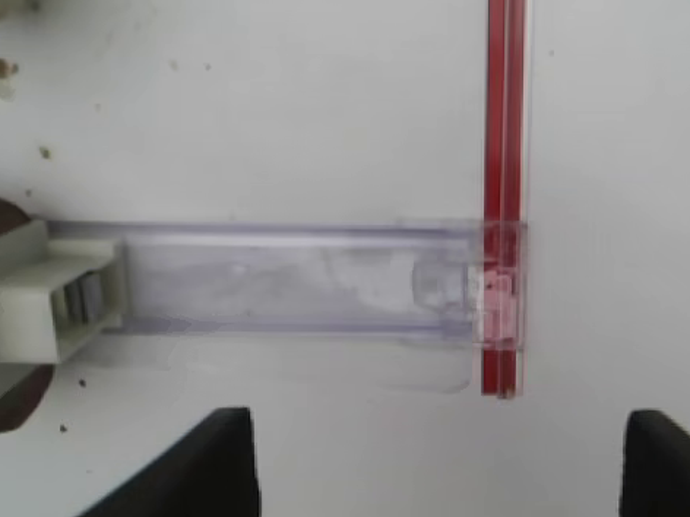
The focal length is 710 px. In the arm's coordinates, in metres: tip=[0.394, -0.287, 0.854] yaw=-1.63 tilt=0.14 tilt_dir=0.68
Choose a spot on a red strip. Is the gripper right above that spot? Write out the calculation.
Red strip: pixel (506, 177)
Where the gripper would land: (468, 295)
Offset right in the image ≈ 0.009 m
Offset up in the image ≈ 0.035 m
Image right, in the arm's axes = (cos(yaw), sin(yaw)) = (cos(-1.63), sin(-1.63)) = (-0.059, -0.998)
Image up, in the arm's axes = (-sin(yaw), cos(yaw)) = (0.998, -0.059)
Move = offset right · image right + offset up · image up = 0.009 · (-0.059, -0.998) + 0.035 · (0.998, -0.059) = (0.034, -0.011) m
Target = tip + move = (0.394, -0.287) + (0.034, -0.011) = (0.428, -0.298) m
Distance to move = √(0.034² + (-0.011)²) = 0.036 m
Lined up (within 0.02 m)? 0.036 ≥ 0.02, so no
